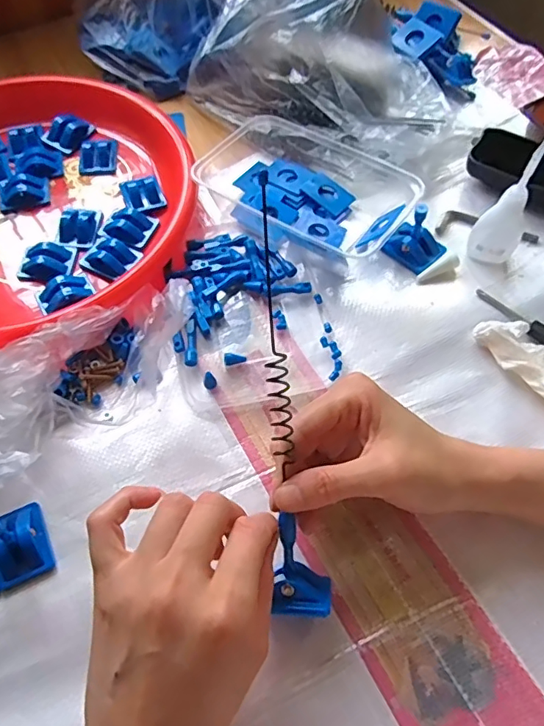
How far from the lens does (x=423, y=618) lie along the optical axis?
30.5cm

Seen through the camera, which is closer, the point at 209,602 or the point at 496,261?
the point at 209,602

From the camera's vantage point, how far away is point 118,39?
536mm

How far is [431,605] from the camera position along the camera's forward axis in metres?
0.309

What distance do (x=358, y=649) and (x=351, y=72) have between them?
515 mm

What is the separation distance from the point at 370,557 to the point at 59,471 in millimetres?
205

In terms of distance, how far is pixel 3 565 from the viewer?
0.304 m

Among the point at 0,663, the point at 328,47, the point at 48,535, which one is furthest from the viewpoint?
the point at 328,47

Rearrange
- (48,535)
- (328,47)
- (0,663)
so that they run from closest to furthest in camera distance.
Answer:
(0,663), (48,535), (328,47)

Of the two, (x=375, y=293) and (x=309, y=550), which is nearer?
(x=309, y=550)

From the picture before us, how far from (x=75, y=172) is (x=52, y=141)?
0.048 m

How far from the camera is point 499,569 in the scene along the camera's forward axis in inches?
12.69

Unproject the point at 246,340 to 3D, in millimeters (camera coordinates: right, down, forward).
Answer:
(-21, -17, 402)

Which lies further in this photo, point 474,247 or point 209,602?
point 474,247

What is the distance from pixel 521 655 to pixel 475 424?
13.9 centimetres

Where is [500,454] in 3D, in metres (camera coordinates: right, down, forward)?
(0.128, 0.052, 0.310)

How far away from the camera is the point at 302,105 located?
489mm

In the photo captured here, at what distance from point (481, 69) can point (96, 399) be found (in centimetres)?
51.7

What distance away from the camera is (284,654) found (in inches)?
11.57

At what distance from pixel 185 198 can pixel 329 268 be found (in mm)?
129

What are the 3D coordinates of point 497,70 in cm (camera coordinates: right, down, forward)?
(23.0, -30.1, 57.9)

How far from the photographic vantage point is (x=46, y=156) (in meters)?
0.485

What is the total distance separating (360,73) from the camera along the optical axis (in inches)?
21.49
